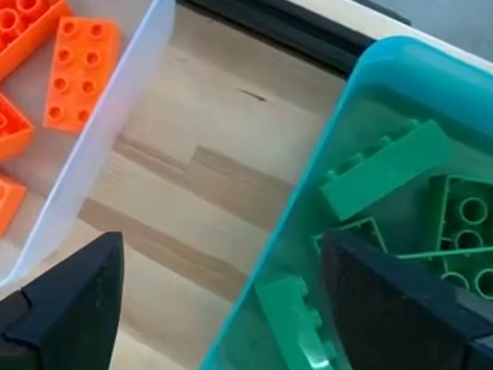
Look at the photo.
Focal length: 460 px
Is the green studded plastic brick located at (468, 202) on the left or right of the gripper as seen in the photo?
Right
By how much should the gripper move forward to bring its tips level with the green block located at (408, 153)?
Approximately 4.6 inches
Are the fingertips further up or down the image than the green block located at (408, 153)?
Down
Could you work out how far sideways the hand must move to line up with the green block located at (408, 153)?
3.9 inches right
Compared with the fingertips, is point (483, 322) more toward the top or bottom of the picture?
Bottom
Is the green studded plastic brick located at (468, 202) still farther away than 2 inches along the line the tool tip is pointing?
Yes
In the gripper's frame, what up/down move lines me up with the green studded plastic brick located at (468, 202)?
1.5 inches down
